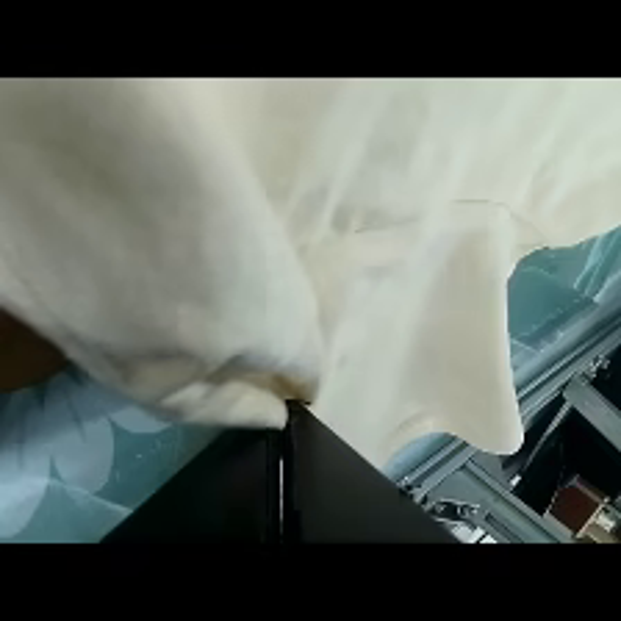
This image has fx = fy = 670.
| the point at (544, 322) depth estimate | 0.403 m |
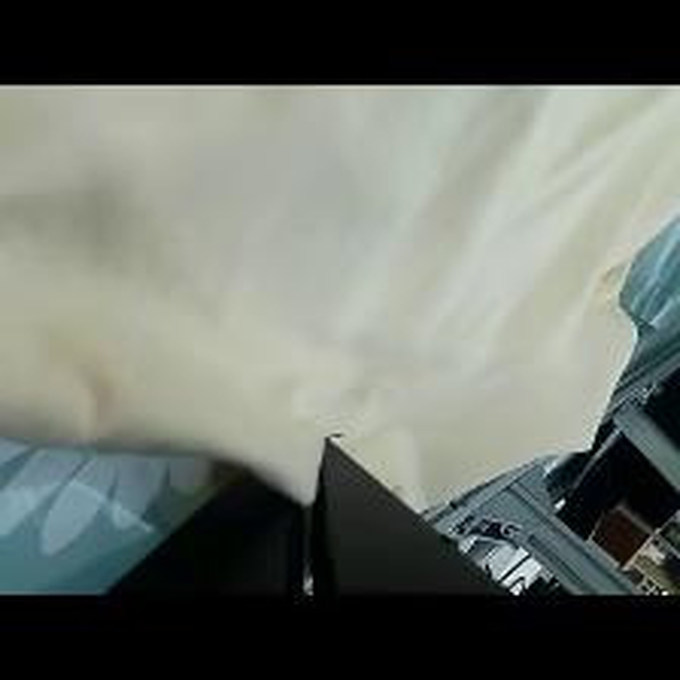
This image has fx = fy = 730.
| the point at (645, 426) depth estimate | 0.543 m |
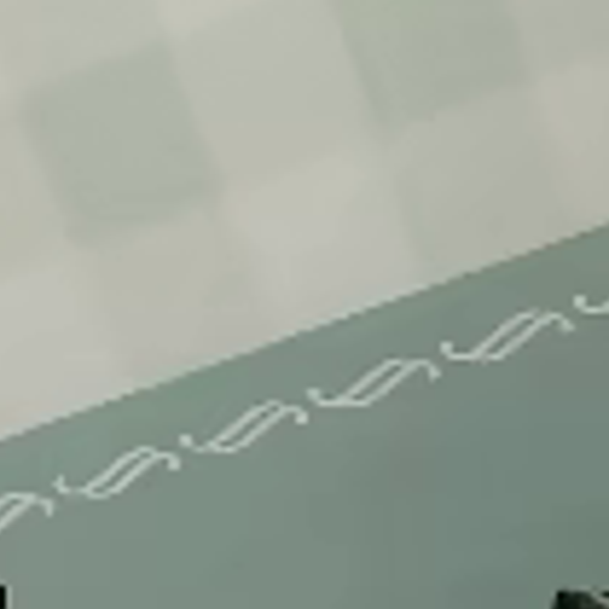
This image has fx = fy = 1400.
| the point at (2, 466) depth estimate | 0.355 m |
